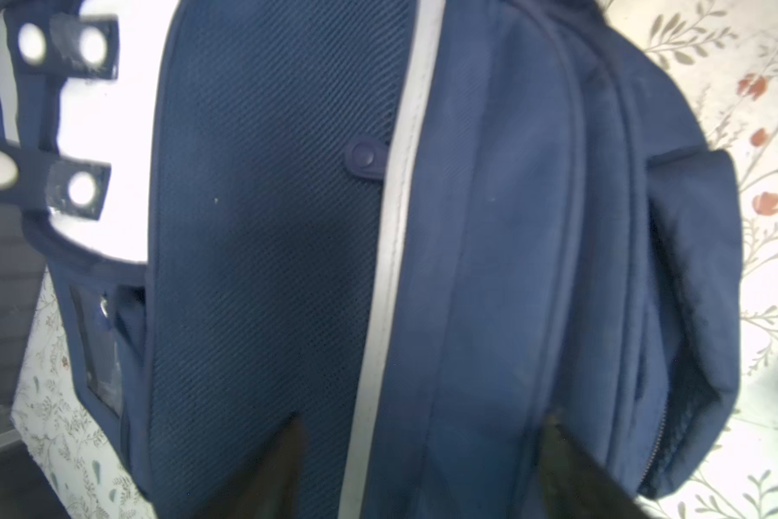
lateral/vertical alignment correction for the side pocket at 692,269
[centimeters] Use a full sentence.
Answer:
The alignment correction needed for the side pocket at 692,269 in the gripper's own frame is 10.8 centimetres right and 3.4 centimetres up.
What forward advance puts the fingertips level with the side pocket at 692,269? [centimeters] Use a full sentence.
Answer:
Along where the gripper points, the separation between its tips and the side pocket at 692,269 is 3.5 centimetres.
